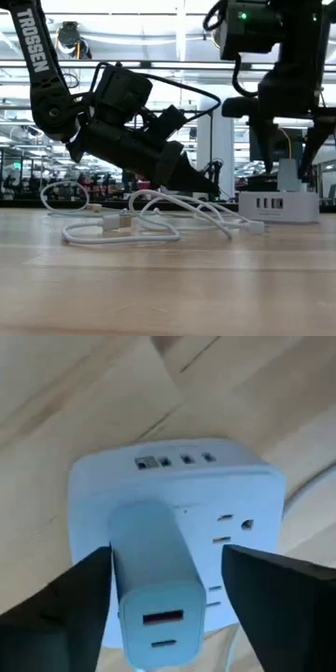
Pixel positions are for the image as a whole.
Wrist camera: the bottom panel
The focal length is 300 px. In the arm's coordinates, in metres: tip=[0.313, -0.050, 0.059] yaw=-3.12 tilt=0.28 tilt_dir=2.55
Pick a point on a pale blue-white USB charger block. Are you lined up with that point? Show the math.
Pale blue-white USB charger block: at (151, 581)
Where the gripper would land: (164, 556)
Error right in the picture ≈ -0.009 m
Error up in the picture ≈ 0.005 m (as if seen from straight overhead; perspective puts the point's pixel below the landing spot)
Picture right, in the arm's axes = (cos(yaw), sin(yaw)) = (cos(-3.12), sin(-3.12)) = (-1.000, -0.022)
Picture up, in the arm's axes = (-sin(yaw), cos(yaw)) = (0.022, -1.000)
Move = error right × picture right + error up × picture up = -0.009 × (-1.000, -0.022) + 0.005 × (0.022, -1.000) = (0.009, -0.005) m
Goal = tip + move = (0.313, -0.050) + (0.009, -0.005) = (0.322, -0.055) m
Length of the move = √(0.009² + (-0.005)²) = 0.010 m
Lined up (within 0.02 m)? 0.010 < 0.02, so yes
